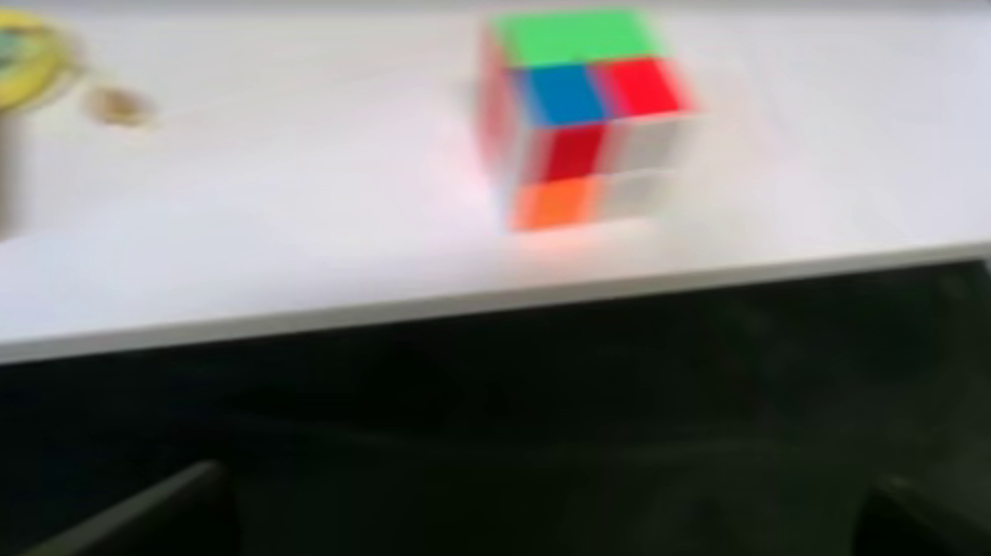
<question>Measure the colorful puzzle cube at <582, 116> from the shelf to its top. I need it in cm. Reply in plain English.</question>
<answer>It's 5.0 centimeters tall.</answer>
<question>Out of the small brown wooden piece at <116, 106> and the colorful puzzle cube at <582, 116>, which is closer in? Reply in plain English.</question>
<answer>It looks like the colorful puzzle cube is nearer.</answer>
